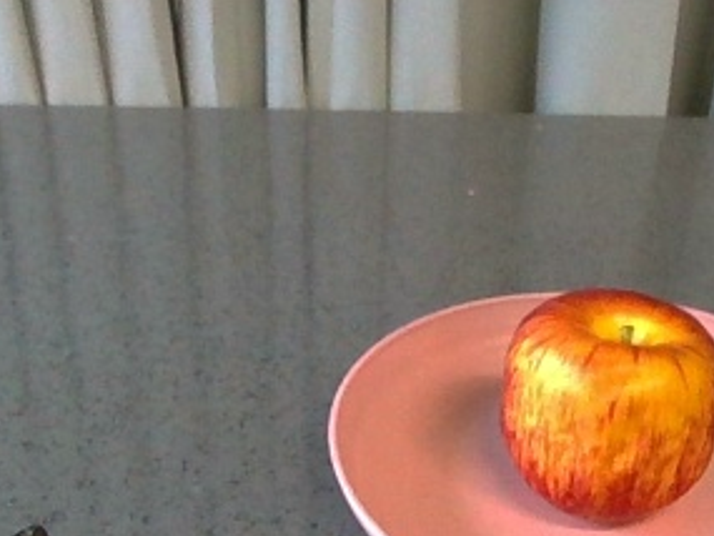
How far back from the lens is the apple at (612,404)?

It's about 28.9 centimetres away.

please estimate depth for pixel (377,101)

72.5 centimetres from the camera.

What's the distance between pixel (33,412) and the apple at (612,404)?

Somewhere around 22.3 centimetres.

Guess how far pixel (11,487) is from the lens.

The camera is 34.5 centimetres from pixel (11,487).

If I'm looking through this camera, how far away is pixel (111,434)?

The depth is 37.3 centimetres.

What's the 3D distance pixel (11,487) to pixel (377,101)?

About 44.8 centimetres.

